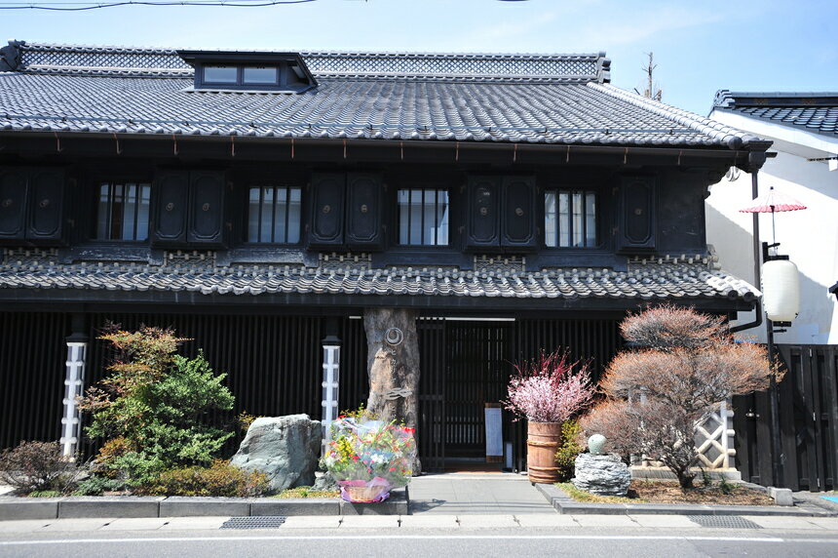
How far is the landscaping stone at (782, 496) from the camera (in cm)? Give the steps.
Edge pixels: (769, 495), (792, 495)
Physical size ≈ 34.8 cm
Size in pixels = 792 - 769 = 23 px
Focal length ≈ 660 px
Depth = focal length × physical size / size in pixels = 660 × 34.8 / 23 = 998.6 cm
